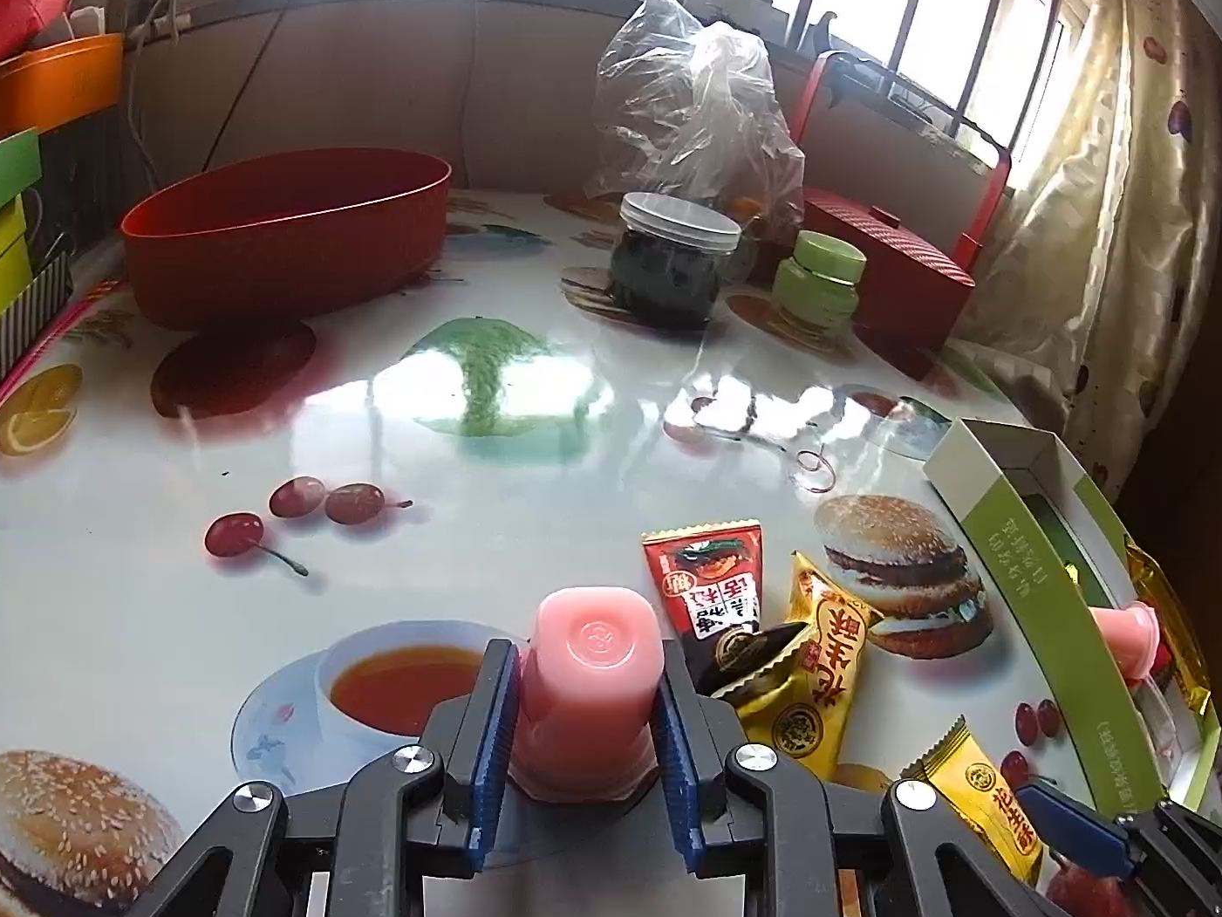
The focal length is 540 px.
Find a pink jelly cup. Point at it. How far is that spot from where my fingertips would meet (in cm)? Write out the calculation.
Where the fingertips would meet: pixel (575, 660), depth ≈ 13.1 cm
Pink jelly cup: pixel (592, 665), depth ≈ 9.7 cm
Ahead = object depth - fingertip depth = 9.7 - 13.1 = -3.4 cm
Right of the fingertips ≈ 0.3 cm
Down from the fingertips ≈ -0.8 cm
Straight-line distance = sqrt(ahead^2 + right^2 + down^2) = sqrt((-3.4)^2 + 0.3^2 + (-0.8)^2) = 3.5 cm
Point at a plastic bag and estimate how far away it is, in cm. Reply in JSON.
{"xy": [690, 121], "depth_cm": 28.4}
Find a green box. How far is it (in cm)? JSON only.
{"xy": [1034, 535], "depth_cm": 17.1}
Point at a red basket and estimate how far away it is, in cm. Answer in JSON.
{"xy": [287, 236], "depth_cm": 19.3}
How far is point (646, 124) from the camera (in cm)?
31.7
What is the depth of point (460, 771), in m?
0.08
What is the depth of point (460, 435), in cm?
19.3
